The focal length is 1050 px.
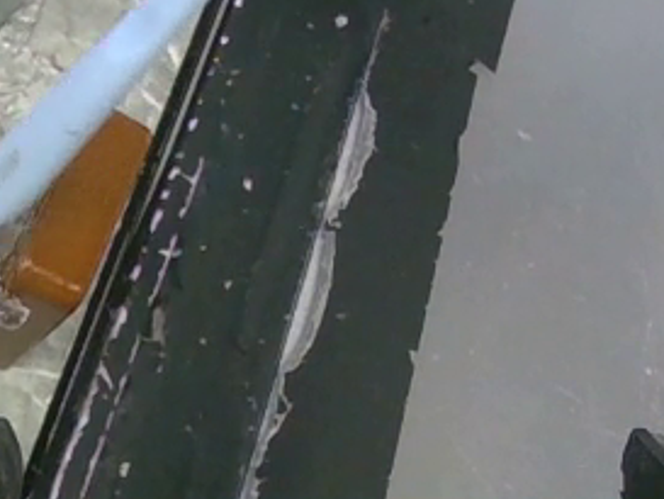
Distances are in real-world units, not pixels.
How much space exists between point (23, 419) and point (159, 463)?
0.05 meters

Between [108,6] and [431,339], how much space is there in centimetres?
17.6

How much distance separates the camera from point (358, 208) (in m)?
0.42

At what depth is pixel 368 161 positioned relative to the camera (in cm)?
43.1

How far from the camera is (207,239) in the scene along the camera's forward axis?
1.262ft

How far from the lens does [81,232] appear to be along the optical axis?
0.905 feet

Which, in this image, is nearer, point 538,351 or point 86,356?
point 86,356

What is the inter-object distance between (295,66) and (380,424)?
0.483 ft

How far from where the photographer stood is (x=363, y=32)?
452 mm

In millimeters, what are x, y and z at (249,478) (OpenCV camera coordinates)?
(-28, 79, 358)

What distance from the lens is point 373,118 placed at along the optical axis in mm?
437

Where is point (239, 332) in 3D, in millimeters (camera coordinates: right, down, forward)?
(-33, 30, 378)

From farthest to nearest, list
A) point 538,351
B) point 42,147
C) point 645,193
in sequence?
point 645,193
point 538,351
point 42,147

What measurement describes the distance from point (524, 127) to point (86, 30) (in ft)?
0.67

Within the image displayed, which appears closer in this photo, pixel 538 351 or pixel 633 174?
pixel 538 351

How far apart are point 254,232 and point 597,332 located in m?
0.17

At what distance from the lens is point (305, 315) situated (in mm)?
392

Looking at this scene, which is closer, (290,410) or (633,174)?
(290,410)

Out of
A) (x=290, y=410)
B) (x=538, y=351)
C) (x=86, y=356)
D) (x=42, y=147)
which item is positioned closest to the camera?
(x=42, y=147)

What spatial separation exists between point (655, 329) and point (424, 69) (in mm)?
163

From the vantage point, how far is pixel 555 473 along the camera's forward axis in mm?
430

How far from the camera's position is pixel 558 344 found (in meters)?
0.45

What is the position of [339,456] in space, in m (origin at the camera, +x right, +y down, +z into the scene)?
(0.003, 0.076, 0.379)
